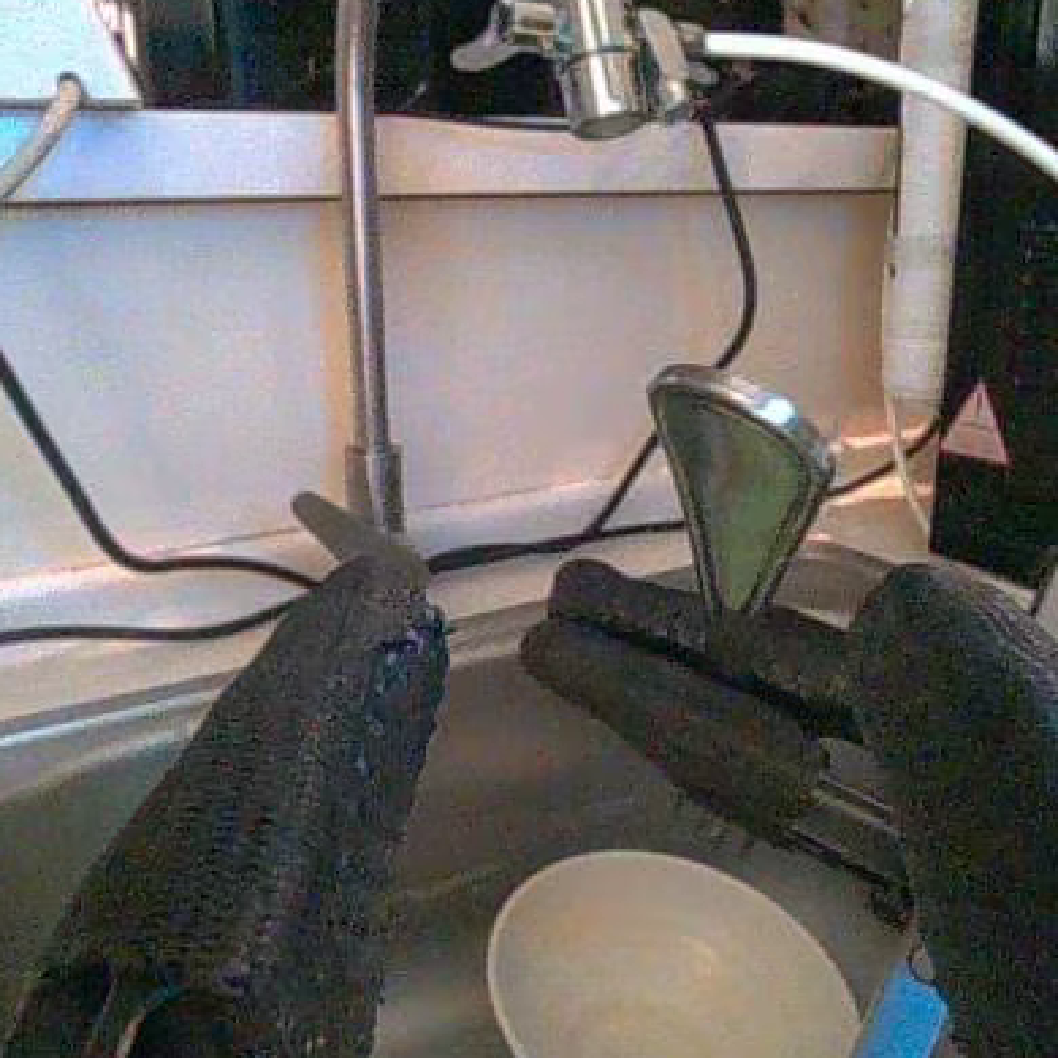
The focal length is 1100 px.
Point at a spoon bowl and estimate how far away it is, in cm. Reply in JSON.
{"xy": [741, 467], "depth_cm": 20.1}
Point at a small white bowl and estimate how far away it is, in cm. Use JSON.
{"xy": [665, 1007], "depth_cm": 48.3}
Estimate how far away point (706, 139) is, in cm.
58.1
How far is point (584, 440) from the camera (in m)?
0.627
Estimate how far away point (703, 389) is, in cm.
20.1
